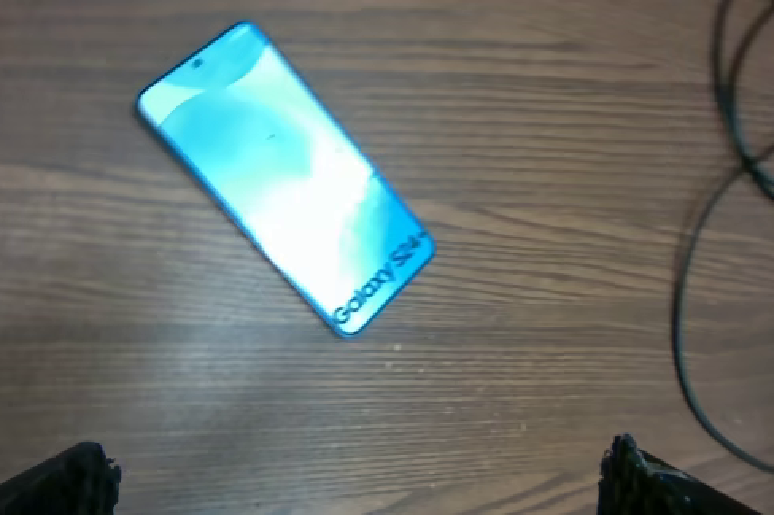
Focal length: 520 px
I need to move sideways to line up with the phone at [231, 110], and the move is 6.4 cm to the left.
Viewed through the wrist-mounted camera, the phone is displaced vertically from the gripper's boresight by 3.9 cm up.
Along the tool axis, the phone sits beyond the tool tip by 19.5 cm.
